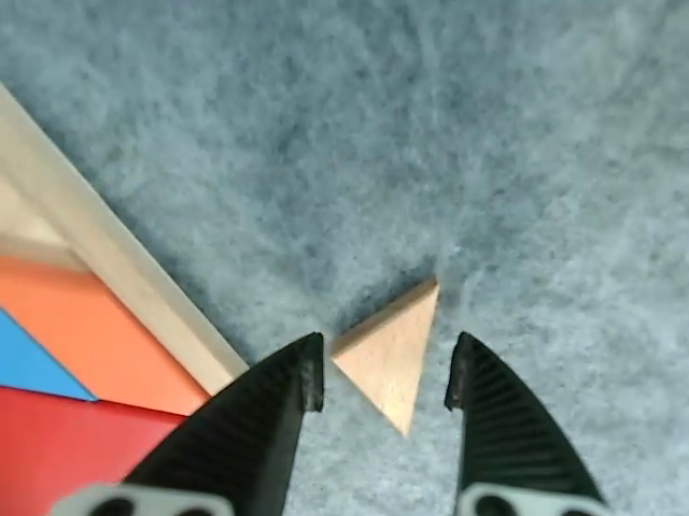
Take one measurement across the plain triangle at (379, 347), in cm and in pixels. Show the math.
Real span ≈ 2.4 cm
Edge pixels: (336, 339), (424, 357)
Span in pixels = √((424 - 336)² + (357 - 339)²) = 90 px
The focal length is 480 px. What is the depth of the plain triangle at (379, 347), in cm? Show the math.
Depth = focal length × real span / span in pixels = 480 × 2.4 / 90 = 12.8 cm
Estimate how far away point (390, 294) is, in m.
0.129
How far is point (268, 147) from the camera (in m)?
0.114
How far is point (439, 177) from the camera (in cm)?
11.6
